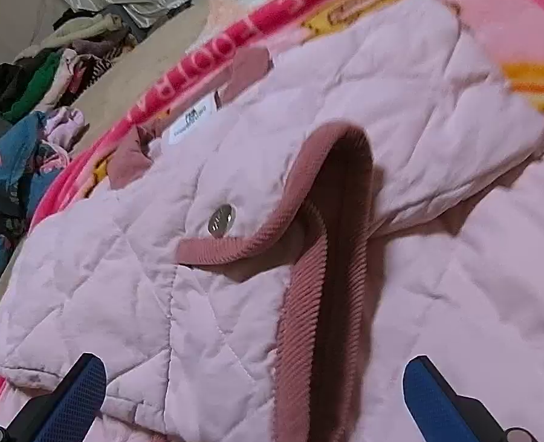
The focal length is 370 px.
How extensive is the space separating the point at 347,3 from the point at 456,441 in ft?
1.657

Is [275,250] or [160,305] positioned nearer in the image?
[275,250]

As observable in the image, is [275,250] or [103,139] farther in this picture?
[103,139]

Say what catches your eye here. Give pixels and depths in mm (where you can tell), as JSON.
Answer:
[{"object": "jacket", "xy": [530, 344], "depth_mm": 104}, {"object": "snap button", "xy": [223, 221]}, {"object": "ribbed cuff", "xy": [330, 295], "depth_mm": 146}]

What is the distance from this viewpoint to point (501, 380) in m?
0.103

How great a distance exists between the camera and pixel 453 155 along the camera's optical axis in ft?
0.526

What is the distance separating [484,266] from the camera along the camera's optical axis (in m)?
0.132

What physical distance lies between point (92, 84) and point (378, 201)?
1.886 m

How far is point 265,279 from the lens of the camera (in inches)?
5.67

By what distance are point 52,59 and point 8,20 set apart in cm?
106.4

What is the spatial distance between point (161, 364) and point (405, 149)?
158mm

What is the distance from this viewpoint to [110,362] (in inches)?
6.96

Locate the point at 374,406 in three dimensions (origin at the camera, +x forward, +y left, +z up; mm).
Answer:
(125, -40, -70)

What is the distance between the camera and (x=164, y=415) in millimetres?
155

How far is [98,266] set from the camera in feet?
0.724

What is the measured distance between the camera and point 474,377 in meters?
0.110

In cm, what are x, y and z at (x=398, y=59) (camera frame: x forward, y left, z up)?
(20.6, -7.8, 10.2)

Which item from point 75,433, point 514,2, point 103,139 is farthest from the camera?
point 103,139
